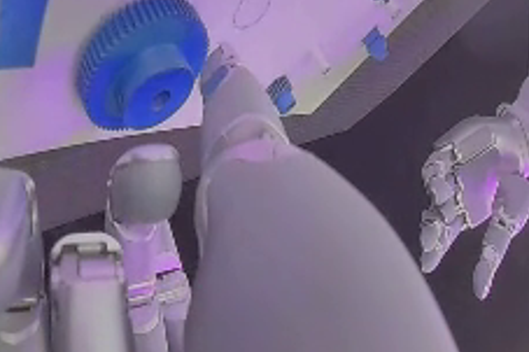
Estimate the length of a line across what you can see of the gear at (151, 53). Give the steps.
Real size: about 5.6 cm
Opposite edges: (89, 116), (194, 10)
Size in the image = sqrt((194 - 89)^2 + (116 - 10)^2) = 149 px
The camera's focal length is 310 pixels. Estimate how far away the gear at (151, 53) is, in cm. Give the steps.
Depth = focal length * real size / size in the image = 310 * 5.6 / 149 = 11.7 cm
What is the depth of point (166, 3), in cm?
11.1
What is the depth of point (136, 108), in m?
0.124
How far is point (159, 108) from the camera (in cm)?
13.6
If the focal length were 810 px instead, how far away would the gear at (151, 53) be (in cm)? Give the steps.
Depth = focal length * real size / size in the image = 810 * 5.6 / 149 = 30.4 cm
